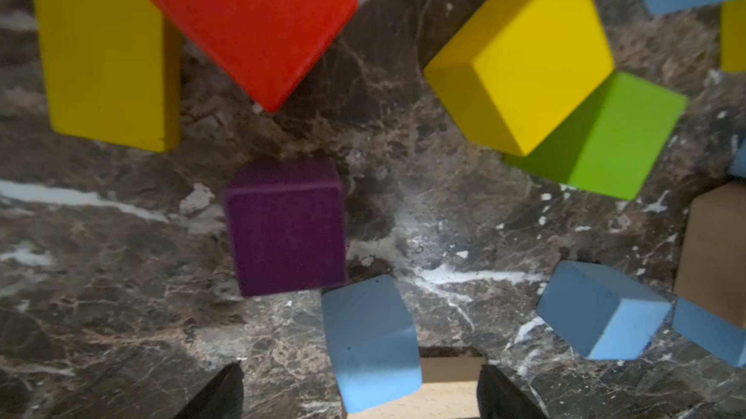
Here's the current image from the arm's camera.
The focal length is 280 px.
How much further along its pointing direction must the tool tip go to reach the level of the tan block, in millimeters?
About 22 millimeters
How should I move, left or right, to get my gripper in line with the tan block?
Right
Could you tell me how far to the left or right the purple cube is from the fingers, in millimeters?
Left by 19 millimeters
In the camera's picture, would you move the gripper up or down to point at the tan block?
Down
